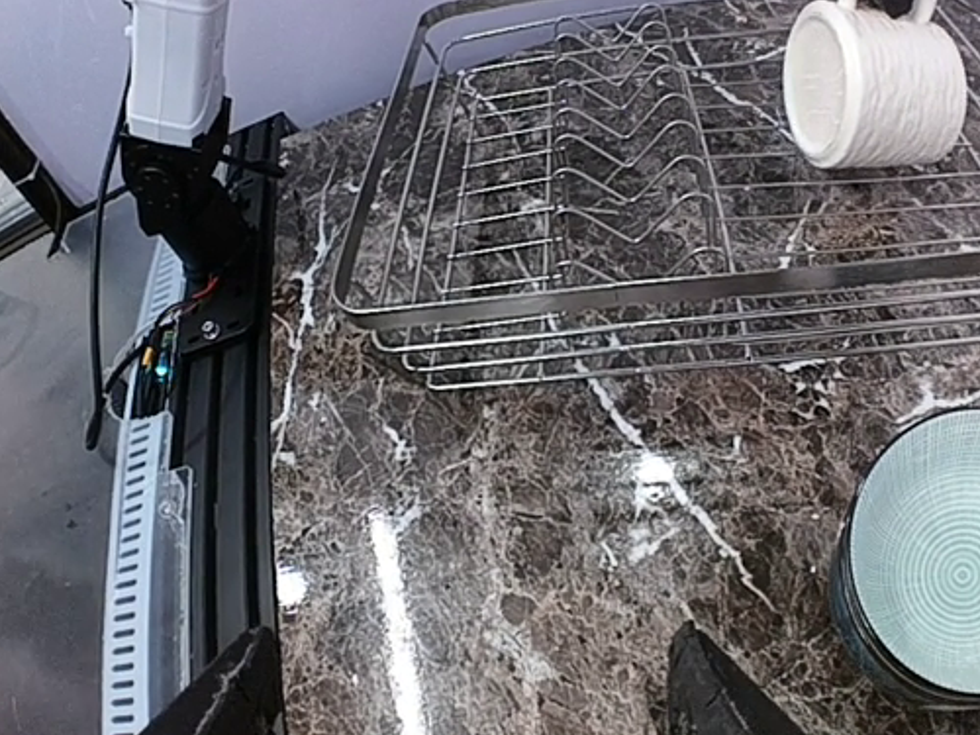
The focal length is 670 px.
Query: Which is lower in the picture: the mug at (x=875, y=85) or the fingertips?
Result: the fingertips
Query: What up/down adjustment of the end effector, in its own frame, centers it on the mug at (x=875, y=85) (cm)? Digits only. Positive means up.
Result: 7.5
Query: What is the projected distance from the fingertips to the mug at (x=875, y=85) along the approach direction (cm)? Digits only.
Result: 26.3
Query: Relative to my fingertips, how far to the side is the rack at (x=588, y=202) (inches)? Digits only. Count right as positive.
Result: 3.1
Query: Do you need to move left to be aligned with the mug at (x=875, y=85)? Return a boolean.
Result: false
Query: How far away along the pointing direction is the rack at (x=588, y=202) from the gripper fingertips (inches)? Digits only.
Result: 15.3
